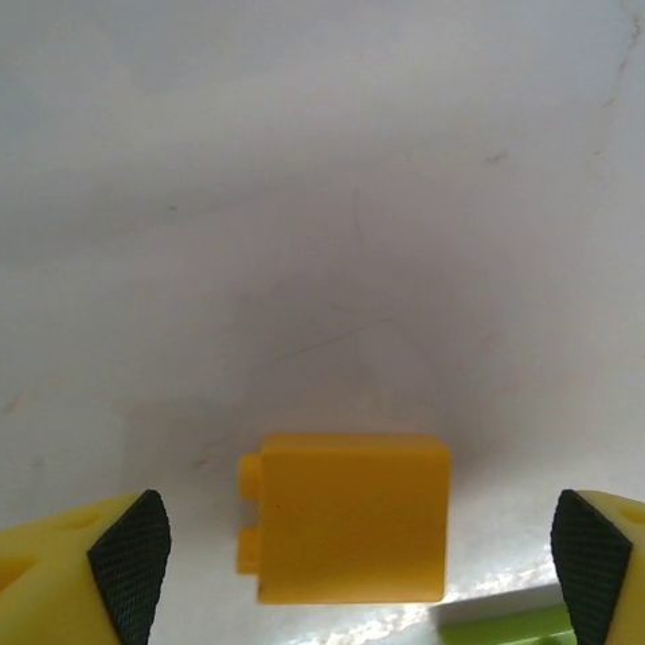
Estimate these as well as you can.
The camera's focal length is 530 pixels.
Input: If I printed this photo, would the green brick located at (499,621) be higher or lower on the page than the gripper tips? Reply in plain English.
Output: The green brick located at (499,621) is lower in the photo.
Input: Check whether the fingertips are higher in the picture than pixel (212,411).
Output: No.
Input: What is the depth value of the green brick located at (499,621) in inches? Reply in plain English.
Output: From the viewpoint of this photo, the green brick located at (499,621) is 4.8 inches away.
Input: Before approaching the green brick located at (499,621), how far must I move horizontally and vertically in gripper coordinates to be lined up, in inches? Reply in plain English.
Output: The sideways and vertical offset from the gripper's axis to the green brick located at (499,621) is 1.3 inches to the right and 1.8 inches down.
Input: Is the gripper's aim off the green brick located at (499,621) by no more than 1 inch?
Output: no
